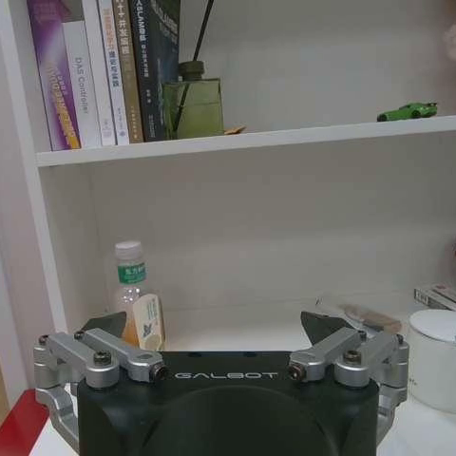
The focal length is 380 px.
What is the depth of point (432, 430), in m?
0.42
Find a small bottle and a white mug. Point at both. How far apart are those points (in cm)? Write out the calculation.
Small bottle: at (131, 299), depth ≈ 54.8 cm
White mug: at (450, 359), depth ≈ 42.7 cm
Difference across the image ≈ 39.0 cm
Depth difference = 54.8 - 42.7 = 12.1 cm
Straight-line distance = √(difference across the image² + depth difference²) = √(39.0² + 12.1²) = 40.8 cm
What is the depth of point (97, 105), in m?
0.52
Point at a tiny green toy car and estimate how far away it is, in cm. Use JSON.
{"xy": [408, 111], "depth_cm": 55.0}
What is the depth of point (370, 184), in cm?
73.4
